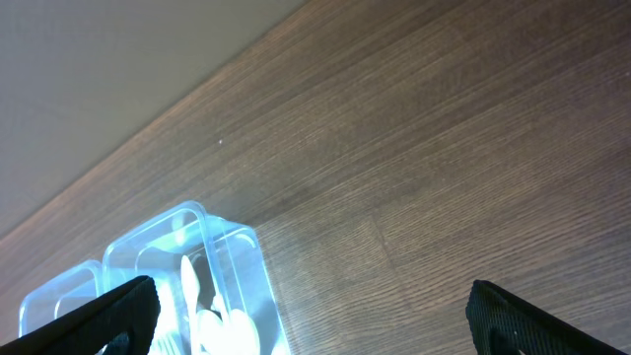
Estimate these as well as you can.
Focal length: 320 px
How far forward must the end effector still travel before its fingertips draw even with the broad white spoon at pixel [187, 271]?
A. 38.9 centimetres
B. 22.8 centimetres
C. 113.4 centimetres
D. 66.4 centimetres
B. 22.8 centimetres
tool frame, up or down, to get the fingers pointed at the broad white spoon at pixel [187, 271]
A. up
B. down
B. down
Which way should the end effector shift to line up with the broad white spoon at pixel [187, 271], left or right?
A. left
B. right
A. left
